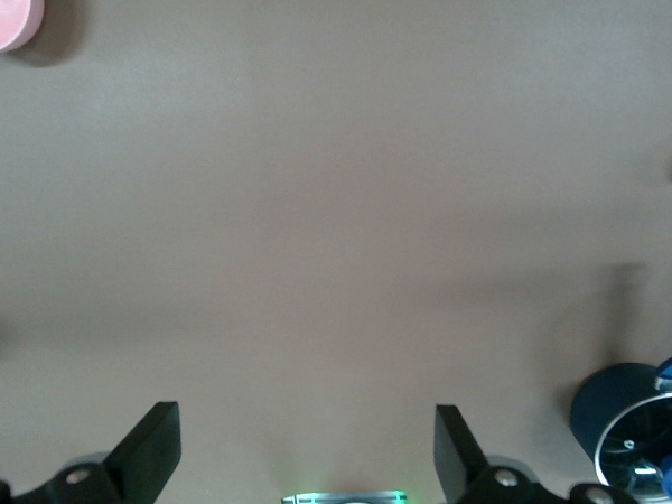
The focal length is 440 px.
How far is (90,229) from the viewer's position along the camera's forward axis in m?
0.562

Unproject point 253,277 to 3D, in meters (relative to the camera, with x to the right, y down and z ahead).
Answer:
(-0.108, 0.033, 0.574)

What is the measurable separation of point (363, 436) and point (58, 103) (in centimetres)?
59.9

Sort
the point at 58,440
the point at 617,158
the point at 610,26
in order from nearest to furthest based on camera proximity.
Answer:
1. the point at 610,26
2. the point at 617,158
3. the point at 58,440

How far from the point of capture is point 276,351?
60.4 centimetres

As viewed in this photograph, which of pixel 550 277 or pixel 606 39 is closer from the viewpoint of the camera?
pixel 606 39

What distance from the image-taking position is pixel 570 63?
49.2 cm

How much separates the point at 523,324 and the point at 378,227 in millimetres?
242

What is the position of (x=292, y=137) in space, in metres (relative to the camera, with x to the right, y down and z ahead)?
(-0.052, -0.138, 0.523)

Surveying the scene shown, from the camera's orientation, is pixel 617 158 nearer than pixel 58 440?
Yes

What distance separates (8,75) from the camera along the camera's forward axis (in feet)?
1.682

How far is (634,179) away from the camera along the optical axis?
526 millimetres

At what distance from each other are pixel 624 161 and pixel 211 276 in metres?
0.538

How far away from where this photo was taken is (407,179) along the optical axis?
0.534 metres

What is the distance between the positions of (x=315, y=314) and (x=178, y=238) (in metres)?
0.205

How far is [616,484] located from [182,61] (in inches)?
30.13

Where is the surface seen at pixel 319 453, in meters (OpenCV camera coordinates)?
(-0.024, 0.305, 0.652)

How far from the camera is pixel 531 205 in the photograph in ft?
1.767

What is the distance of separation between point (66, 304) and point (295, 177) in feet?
1.191

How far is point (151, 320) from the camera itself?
0.596 m

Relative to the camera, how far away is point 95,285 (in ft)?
1.913

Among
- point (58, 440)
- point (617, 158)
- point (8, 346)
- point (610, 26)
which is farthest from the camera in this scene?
point (58, 440)

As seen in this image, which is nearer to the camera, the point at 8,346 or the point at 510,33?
the point at 510,33
